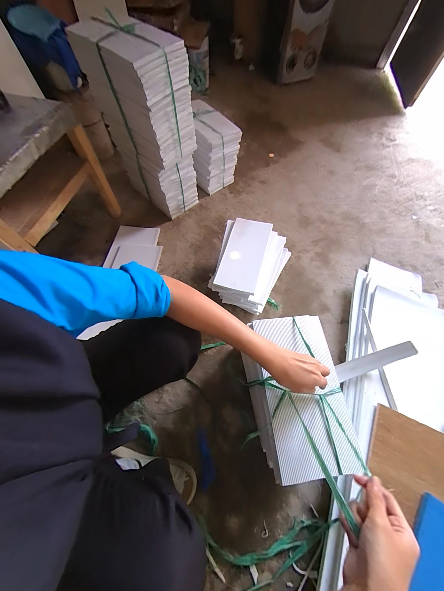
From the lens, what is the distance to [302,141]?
1176 mm

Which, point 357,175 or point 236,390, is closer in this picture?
point 236,390

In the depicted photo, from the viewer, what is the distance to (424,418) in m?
0.527

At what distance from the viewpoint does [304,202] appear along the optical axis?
0.983 metres

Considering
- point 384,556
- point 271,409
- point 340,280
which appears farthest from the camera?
point 340,280

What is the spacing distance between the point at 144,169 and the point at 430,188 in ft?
4.455

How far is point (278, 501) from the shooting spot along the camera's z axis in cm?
51.7

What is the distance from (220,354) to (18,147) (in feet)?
2.396

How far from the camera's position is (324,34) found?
4.544 feet

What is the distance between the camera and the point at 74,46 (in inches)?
22.50

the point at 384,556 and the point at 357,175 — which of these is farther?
the point at 357,175

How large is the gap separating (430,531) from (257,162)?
140.7cm

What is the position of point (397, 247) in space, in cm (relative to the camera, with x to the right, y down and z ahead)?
(73.9, -20.3, 88.1)

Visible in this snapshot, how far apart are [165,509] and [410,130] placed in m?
2.003

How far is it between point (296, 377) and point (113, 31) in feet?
2.950

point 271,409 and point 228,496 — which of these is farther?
point 228,496

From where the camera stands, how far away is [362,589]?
0.194 metres

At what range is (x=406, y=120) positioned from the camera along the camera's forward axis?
1.311 meters

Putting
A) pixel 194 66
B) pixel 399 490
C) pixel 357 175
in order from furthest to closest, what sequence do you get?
pixel 194 66 > pixel 357 175 > pixel 399 490

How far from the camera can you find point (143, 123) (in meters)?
0.606

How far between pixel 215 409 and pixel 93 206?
3.193 ft

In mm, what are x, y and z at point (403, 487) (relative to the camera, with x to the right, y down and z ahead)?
(402, 427, 466)

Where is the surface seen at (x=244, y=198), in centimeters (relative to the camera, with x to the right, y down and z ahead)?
(10.6, -45.0, 97.2)
